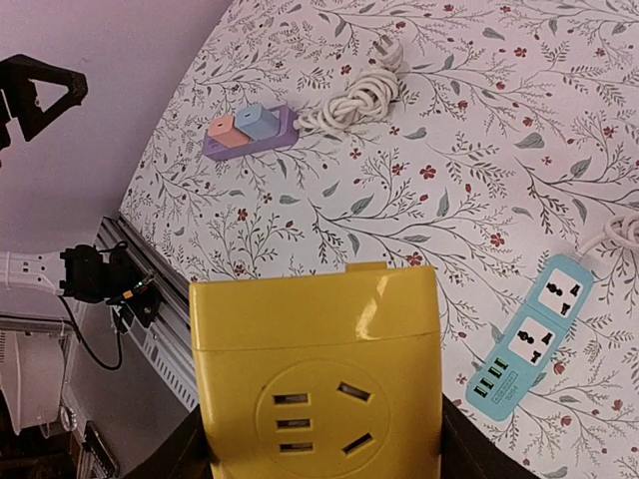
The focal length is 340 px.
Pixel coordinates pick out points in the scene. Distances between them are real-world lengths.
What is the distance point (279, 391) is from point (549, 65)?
1.422 ft

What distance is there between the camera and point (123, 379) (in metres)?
0.545

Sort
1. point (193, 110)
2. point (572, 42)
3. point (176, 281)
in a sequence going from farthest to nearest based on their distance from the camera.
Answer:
1. point (193, 110)
2. point (176, 281)
3. point (572, 42)

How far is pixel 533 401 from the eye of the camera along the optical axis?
0.259 metres

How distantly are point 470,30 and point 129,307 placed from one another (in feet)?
2.334

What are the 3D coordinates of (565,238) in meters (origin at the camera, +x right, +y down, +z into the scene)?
(0.239, 0.000, 0.275)

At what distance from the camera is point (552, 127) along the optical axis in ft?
0.969

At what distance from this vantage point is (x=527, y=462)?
0.803 feet

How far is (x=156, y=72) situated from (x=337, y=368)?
762 mm

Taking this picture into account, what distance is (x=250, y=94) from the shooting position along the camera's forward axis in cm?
51.3

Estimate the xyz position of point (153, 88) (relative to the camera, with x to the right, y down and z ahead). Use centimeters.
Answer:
(-36.6, -32.6, 63.3)

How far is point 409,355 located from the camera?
0.072 m

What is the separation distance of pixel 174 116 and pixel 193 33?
0.220 meters

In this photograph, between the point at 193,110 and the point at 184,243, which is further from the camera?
the point at 193,110

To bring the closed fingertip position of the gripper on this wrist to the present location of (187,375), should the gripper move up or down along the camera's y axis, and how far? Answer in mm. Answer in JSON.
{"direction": "down", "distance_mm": 157}

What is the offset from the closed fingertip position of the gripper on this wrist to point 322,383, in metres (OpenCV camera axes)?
(-0.001, -0.021, -0.023)

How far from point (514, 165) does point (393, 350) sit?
1.047 feet

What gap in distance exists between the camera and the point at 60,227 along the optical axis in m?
0.592

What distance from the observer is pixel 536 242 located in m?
0.289

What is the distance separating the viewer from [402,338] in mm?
73

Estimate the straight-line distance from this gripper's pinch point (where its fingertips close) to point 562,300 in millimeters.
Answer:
258

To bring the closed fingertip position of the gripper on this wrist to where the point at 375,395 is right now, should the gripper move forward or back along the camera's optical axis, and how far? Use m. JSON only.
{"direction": "back", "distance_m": 0.022}

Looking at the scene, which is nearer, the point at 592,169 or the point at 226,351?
the point at 226,351

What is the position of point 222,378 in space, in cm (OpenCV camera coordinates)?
(-2.2, 3.2, 7.0)

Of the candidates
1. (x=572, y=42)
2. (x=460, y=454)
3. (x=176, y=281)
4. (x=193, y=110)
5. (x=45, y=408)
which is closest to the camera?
(x=460, y=454)

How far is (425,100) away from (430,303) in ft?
1.183

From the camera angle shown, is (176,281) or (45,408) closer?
(176,281)
